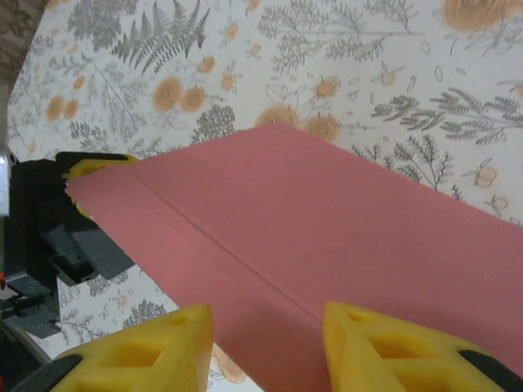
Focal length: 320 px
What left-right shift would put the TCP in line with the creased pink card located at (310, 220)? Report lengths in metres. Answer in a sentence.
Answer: Laterally, the creased pink card located at (310, 220) lies away from the gripper tips by 0.020 m right.
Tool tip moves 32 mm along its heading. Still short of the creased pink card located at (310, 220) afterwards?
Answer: Yes
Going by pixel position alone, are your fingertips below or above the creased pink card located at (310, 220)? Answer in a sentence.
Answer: The fingertips appear below the creased pink card located at (310, 220) in the photo.
